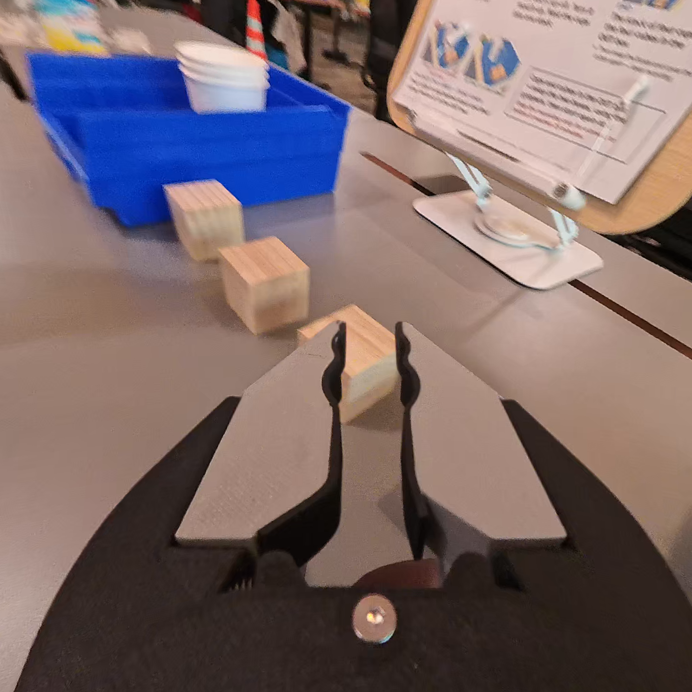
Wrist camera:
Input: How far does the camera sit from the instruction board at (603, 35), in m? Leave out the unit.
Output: 0.299
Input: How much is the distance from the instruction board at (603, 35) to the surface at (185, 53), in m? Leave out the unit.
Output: 0.394
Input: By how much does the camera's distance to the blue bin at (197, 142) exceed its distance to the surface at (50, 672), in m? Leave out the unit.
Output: 0.336
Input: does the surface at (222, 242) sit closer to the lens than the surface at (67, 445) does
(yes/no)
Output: no
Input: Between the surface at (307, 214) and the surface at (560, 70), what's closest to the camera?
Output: surface at (560, 70)
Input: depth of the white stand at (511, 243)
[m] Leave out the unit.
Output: 0.466
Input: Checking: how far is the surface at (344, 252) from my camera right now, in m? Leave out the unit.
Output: 0.419
